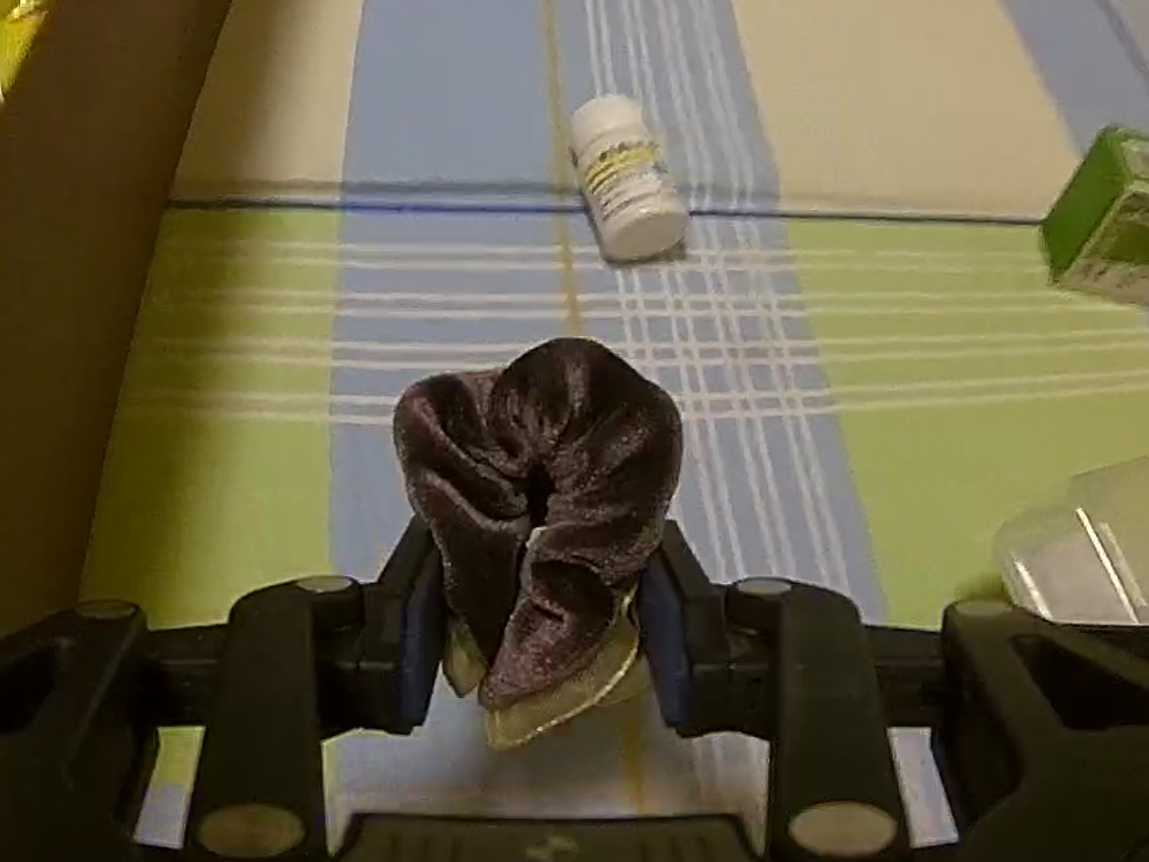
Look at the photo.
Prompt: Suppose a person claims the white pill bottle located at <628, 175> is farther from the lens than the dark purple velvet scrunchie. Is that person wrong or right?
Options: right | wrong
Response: right

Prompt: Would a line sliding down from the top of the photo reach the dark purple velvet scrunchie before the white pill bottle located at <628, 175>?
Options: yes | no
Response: no

